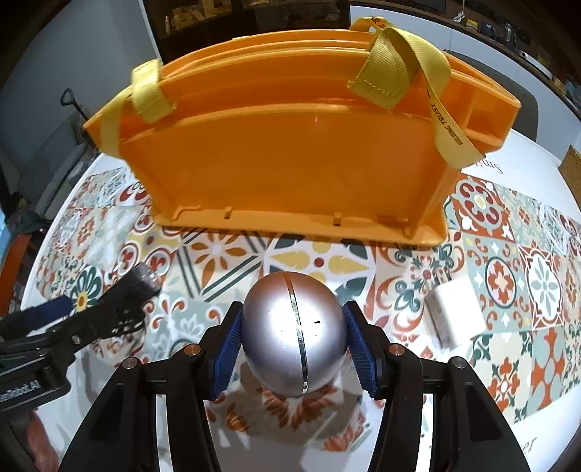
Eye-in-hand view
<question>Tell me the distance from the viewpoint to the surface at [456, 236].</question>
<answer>174 mm.</answer>
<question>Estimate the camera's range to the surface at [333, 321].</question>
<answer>98 mm.</answer>
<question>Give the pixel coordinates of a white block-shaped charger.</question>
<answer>[452, 314]</answer>
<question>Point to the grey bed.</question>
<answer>Not in view.</answer>
